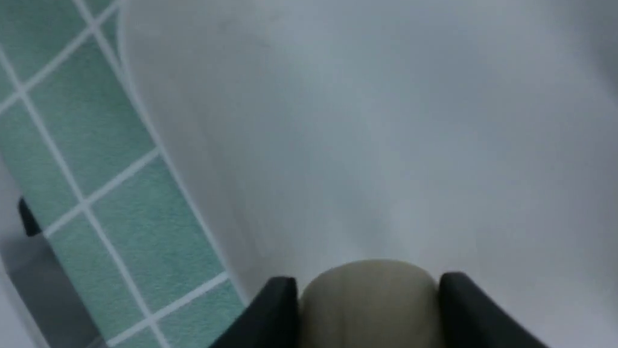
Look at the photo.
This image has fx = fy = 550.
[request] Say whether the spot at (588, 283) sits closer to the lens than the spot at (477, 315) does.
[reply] Nope.
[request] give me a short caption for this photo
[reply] gripper over a pale surface beside green tiles
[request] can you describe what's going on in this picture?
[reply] a smooth, rounded brownish object sits between the dark gripper fingers at the bottom edge. behind it is a big pale surface with a rounded corner, which fills most of the view. green tiles with light grout lines show on the left, along with part of something grey and black.
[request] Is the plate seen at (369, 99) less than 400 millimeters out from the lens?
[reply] Yep.
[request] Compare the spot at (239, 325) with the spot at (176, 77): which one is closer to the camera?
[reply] The spot at (239, 325).
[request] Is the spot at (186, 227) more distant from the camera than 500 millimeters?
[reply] Nope.
